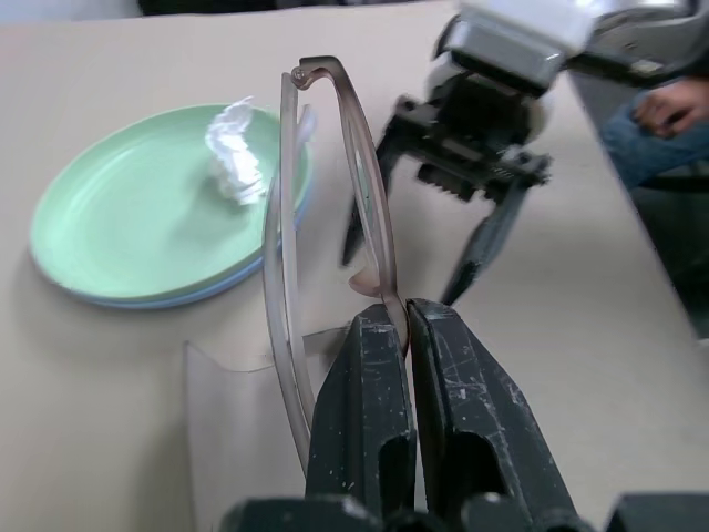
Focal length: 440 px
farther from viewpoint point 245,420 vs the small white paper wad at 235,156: small white paper wad at 235,156
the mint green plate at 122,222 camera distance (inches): 12.4
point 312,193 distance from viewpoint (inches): 12.7
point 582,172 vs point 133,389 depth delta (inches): 3.2
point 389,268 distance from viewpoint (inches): 4.3
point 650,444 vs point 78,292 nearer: point 650,444
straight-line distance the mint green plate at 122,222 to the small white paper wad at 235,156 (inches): 4.0
